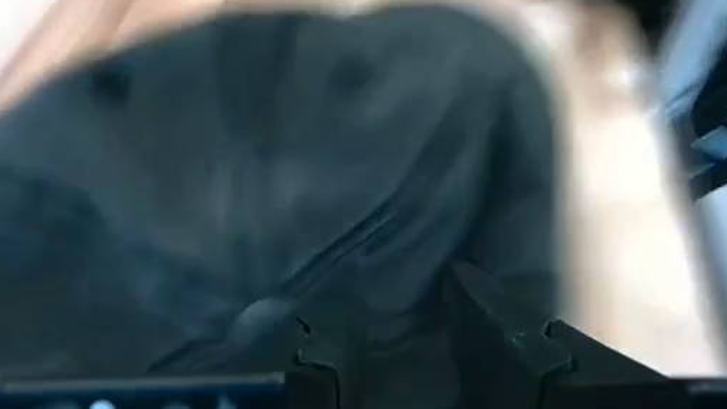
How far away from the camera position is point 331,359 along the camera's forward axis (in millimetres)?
63

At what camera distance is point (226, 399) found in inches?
1.43

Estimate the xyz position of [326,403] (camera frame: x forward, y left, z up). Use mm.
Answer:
(55, 4, -23)

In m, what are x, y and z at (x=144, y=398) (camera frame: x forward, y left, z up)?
(0.036, 0.017, -0.015)

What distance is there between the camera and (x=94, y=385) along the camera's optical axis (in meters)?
0.036

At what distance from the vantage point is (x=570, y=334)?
71 mm

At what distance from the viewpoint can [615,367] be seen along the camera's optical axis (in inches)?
2.40

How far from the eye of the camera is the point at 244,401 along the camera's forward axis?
36 millimetres

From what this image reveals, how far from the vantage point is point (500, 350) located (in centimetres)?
7.4

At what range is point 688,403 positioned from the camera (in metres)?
0.037

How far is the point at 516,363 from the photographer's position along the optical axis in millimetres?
68
